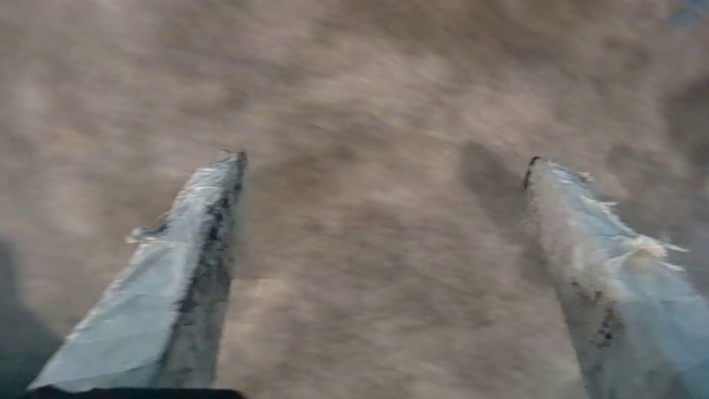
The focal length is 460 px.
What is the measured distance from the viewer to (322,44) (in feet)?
0.89

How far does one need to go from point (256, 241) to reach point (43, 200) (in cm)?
18.5

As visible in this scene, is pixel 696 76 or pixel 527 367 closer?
pixel 696 76

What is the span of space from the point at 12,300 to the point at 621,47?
0.50 m

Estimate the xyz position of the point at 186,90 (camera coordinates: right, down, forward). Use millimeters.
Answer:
(-110, -71, 302)

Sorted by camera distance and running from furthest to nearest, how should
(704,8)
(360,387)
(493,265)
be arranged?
(360,387) > (493,265) > (704,8)

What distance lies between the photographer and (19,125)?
34.6cm

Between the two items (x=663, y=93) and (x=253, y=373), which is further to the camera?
(x=253, y=373)

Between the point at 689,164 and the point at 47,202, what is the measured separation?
0.44 m

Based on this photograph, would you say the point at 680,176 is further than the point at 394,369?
No

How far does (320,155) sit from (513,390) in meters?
0.20

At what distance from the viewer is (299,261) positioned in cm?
32.1

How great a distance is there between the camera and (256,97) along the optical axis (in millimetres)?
291

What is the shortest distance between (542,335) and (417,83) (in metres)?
0.17

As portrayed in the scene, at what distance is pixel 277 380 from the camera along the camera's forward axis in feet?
1.18

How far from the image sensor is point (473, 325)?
11.93 inches

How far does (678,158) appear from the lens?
24.3 centimetres

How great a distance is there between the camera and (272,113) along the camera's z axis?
0.29 metres

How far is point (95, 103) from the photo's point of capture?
0.32m

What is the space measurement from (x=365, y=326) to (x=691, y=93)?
0.23 meters

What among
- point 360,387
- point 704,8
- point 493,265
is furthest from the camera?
point 360,387

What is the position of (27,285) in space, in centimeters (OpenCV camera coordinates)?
(-28.4, 7.5, 39.7)

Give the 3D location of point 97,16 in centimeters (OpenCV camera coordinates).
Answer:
(-16.9, -12.0, 30.1)
